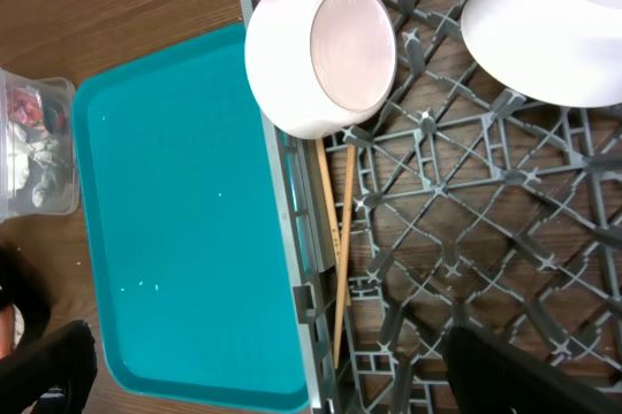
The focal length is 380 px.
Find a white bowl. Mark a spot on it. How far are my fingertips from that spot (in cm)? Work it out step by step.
Where the fingertips would meet: at (269, 342), depth: about 9.5 cm
White bowl: at (321, 50), depth: about 23.8 cm
Ahead = object depth - fingertip depth = 23.8 - 9.5 = 14.3 cm
Right of the fingertips: about 3.3 cm
Down from the fingertips: about -13.4 cm
Total distance = sqrt(ahead^2 + right^2 + down^2) = sqrt(14.3^2 + 3.3^2 + (-13.4)^2) = 19.9 cm
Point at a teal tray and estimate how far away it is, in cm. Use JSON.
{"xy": [196, 308], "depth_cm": 44.4}
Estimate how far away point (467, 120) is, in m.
0.30
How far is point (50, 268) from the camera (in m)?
0.56
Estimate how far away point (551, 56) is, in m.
0.21
